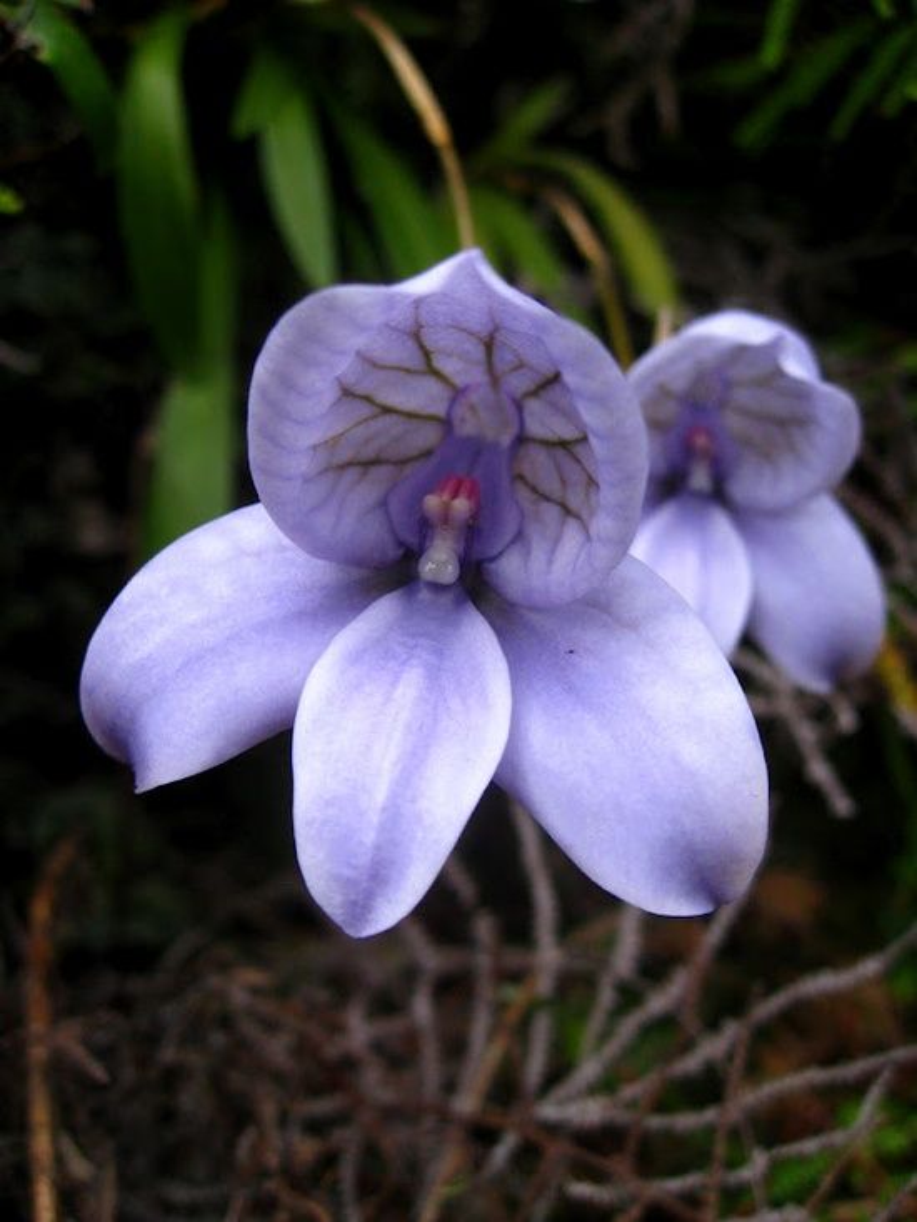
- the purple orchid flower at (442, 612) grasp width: 4 cm
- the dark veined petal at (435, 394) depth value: 13 cm
